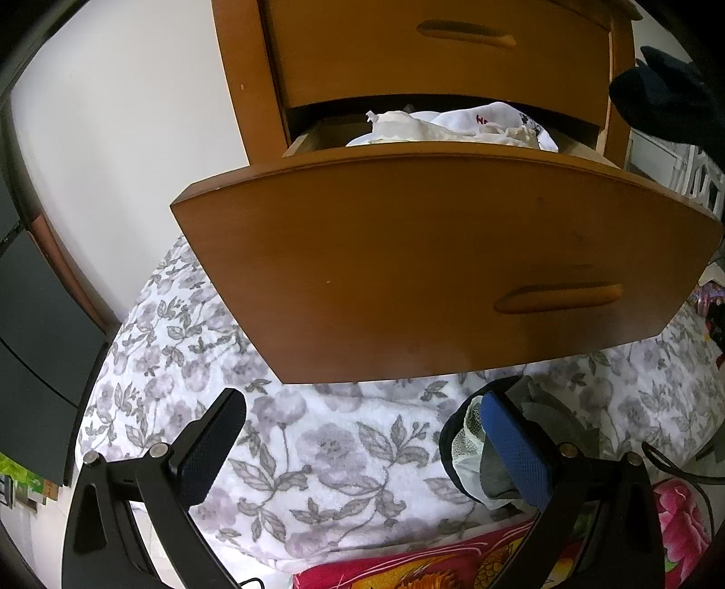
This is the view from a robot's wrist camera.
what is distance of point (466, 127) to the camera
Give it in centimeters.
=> 17.4
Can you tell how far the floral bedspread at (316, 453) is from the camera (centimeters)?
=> 26.6
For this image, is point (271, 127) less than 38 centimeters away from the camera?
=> yes
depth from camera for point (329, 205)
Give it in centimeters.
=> 9.1
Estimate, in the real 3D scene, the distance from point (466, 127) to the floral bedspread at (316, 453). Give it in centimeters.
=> 33.7
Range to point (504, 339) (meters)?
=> 0.154
